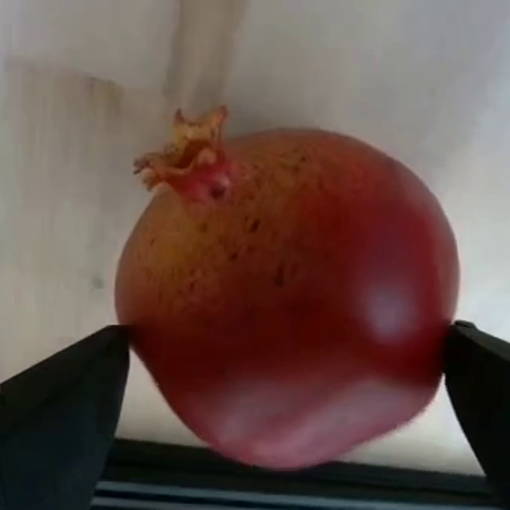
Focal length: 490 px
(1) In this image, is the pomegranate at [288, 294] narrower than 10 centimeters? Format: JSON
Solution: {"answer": true}
